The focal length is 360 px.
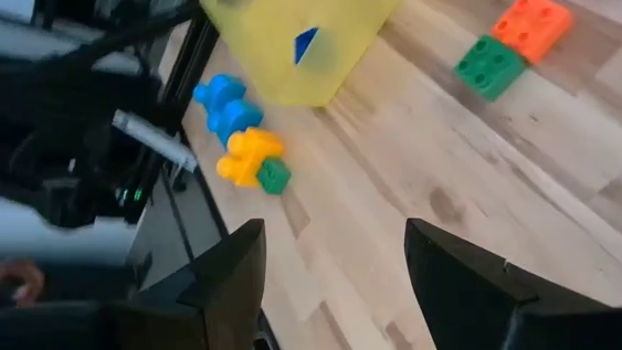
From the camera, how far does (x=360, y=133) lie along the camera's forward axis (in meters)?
0.343

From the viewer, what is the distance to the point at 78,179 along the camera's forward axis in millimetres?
673

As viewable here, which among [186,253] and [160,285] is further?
[186,253]

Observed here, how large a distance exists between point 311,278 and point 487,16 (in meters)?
0.285

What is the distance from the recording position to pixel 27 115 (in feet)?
1.654

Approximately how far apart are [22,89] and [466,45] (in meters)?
0.550

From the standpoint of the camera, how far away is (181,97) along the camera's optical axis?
616mm

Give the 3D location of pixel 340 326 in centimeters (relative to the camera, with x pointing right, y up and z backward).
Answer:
(2.8, -14.4, -34.2)

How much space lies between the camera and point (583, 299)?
0.061 m

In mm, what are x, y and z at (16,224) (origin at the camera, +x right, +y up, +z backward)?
(-2259, -381, -2684)

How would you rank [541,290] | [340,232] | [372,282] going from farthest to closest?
[340,232], [372,282], [541,290]

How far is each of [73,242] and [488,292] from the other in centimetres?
360.6

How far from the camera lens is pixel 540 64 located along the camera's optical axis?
9.34 inches

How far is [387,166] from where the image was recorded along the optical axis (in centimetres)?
31.8

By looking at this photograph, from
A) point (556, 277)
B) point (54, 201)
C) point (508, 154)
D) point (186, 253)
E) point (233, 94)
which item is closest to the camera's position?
point (556, 277)

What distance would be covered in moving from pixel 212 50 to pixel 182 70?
80 millimetres

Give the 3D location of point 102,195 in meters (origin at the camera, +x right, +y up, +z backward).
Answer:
(-0.420, -0.042, -0.711)

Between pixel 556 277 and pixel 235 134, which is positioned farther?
pixel 235 134

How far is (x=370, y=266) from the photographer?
323 millimetres

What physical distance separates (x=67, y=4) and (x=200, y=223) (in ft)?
7.057

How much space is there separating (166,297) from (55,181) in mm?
751

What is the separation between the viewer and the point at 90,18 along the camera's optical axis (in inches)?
116.35

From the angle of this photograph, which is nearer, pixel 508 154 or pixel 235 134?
pixel 508 154
